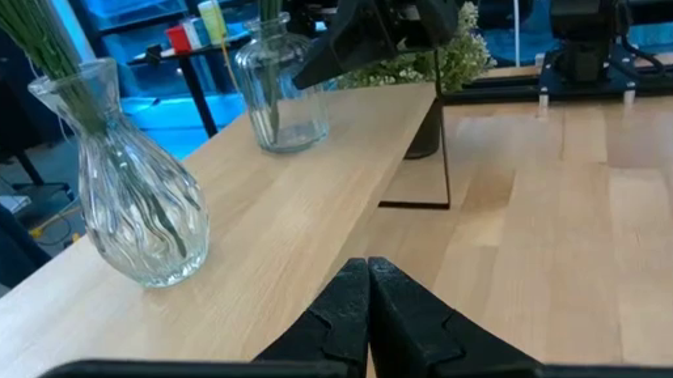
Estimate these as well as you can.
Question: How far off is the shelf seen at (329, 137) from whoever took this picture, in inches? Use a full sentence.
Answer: The shelf seen at (329, 137) lies at roughly 14.1 in from the camera.

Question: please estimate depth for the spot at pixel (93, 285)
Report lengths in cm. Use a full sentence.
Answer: The spot at pixel (93, 285) has a depth from the camera of 24.3 cm.

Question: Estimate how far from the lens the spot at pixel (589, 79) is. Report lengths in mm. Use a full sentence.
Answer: The estimated depth of the spot at pixel (589, 79) from the camera is 654 mm.

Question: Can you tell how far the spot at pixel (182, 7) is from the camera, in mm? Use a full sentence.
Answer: Along the camera's viewing axis, the spot at pixel (182, 7) is 3623 mm out.

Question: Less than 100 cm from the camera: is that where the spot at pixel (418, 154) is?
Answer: yep

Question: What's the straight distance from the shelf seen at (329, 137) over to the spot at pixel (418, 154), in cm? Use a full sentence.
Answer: The estimated distance from the spot at pixel (418, 154) to the shelf seen at (329, 137) is 28.1 cm.

